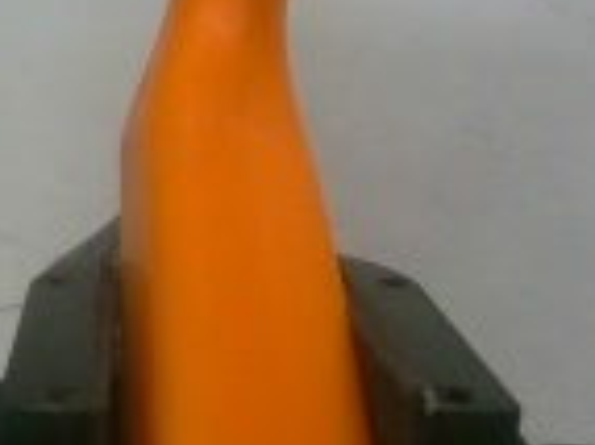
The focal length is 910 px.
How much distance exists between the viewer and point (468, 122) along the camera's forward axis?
0.175m

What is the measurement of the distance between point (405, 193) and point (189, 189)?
78mm

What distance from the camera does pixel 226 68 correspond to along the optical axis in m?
0.115

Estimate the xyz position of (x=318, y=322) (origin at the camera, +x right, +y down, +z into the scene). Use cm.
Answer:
(0.2, 1.0, 9.0)

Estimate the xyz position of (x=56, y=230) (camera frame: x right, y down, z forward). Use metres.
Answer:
(-0.048, 0.002, 0.176)

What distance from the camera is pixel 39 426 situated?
0.071 meters

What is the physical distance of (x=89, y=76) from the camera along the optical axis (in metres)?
0.198

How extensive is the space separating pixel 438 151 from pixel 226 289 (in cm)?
9.2

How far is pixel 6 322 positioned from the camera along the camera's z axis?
16.7 centimetres

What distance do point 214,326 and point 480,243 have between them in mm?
84

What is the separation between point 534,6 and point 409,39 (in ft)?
0.078

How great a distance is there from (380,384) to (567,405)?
0.230 feet

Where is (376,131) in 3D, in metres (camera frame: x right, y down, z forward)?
(0.014, -0.017, 0.177)

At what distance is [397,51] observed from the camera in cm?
18.7

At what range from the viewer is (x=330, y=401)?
8.4 centimetres

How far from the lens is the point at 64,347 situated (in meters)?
0.083

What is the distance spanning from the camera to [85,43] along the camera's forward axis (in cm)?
20.5

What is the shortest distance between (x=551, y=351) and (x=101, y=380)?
9.1 centimetres
